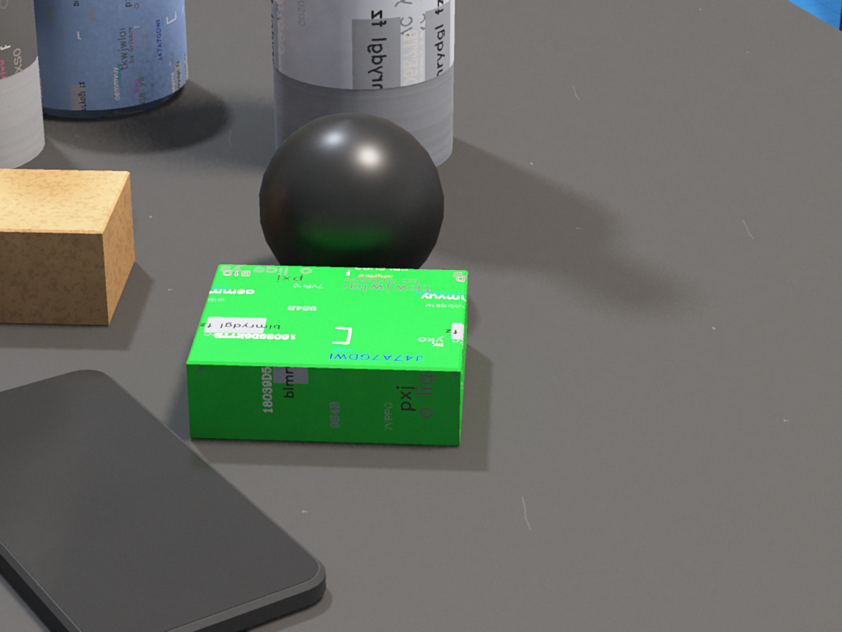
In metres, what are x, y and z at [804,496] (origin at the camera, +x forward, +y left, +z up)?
(0.629, -0.117, -0.055)

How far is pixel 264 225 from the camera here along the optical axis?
0.73 meters

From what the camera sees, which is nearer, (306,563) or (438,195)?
(306,563)

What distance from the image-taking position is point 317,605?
0.57 m

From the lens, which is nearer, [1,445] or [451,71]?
[1,445]

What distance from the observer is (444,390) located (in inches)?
25.42

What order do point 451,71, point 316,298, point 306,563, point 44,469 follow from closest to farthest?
point 306,563, point 44,469, point 316,298, point 451,71

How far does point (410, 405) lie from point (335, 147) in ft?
0.37

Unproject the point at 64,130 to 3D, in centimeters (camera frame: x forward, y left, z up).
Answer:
(90.0, 15.6, 8.1)

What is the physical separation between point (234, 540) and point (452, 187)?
0.947 ft

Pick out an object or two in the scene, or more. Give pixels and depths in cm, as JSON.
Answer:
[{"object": "ball", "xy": [351, 196], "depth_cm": 71.0}]

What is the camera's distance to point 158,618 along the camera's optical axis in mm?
555

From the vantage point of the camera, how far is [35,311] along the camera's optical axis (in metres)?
0.73

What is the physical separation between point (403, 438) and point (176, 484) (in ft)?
0.26

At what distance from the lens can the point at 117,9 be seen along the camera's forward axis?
890 mm

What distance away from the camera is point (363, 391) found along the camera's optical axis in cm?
64.7

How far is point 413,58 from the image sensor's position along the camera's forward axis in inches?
32.83

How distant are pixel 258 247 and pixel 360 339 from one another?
142 millimetres
